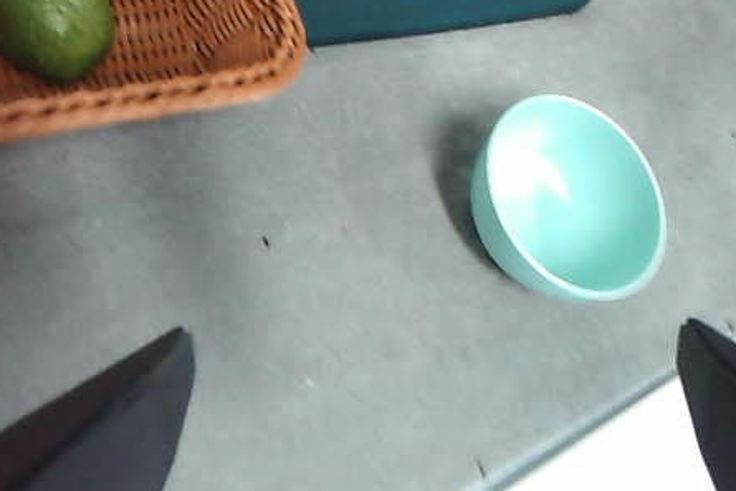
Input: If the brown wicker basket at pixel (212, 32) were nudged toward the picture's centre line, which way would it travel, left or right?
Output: Right.
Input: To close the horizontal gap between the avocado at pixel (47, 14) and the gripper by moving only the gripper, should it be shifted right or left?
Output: Left.
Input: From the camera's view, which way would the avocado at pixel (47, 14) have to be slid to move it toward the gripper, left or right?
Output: Right.
